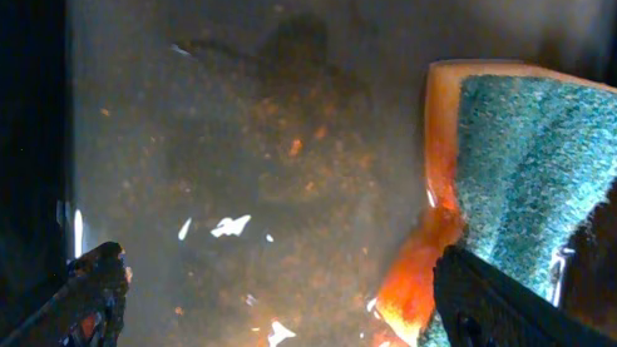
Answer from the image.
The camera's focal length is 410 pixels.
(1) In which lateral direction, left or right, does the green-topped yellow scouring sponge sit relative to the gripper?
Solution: right
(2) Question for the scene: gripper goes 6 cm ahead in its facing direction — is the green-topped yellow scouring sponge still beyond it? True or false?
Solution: false
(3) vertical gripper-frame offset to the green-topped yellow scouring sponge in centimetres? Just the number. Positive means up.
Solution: +2.0
